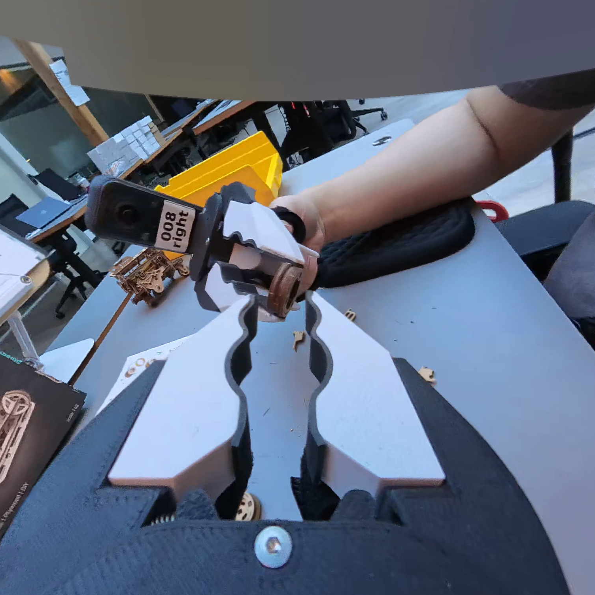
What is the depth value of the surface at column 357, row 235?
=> approximately 0.404m
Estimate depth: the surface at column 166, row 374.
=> approximately 0.086m
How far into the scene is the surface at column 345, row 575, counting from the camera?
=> approximately 0.044m
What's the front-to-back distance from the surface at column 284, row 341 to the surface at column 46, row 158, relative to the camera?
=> approximately 4.676m
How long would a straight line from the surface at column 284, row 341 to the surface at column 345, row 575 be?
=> approximately 0.295m
